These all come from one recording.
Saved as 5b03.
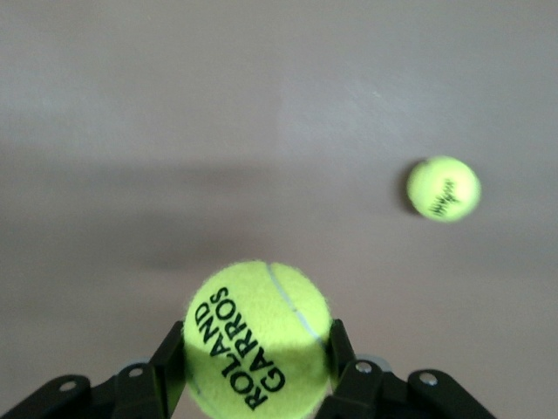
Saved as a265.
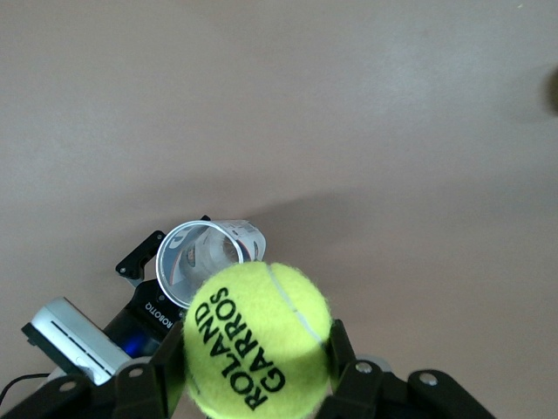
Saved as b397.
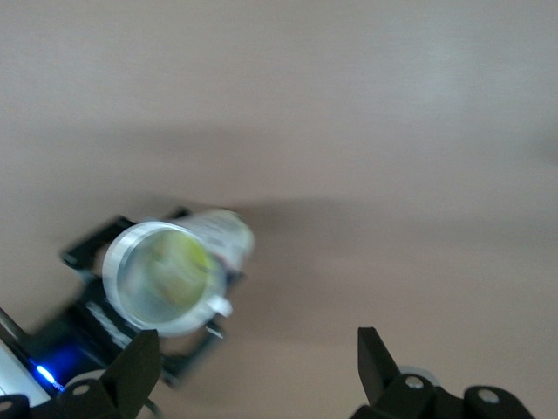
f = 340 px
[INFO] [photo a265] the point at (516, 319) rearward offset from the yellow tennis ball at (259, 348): 377 mm
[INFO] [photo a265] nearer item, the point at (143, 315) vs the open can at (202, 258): the point at (143, 315)
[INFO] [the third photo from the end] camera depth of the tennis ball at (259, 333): 123 mm
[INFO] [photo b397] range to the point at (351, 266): 436 mm
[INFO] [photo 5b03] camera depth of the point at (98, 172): 413 mm
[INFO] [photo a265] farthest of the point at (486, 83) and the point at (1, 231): the point at (1, 231)
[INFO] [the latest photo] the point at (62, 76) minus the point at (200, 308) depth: 146 mm
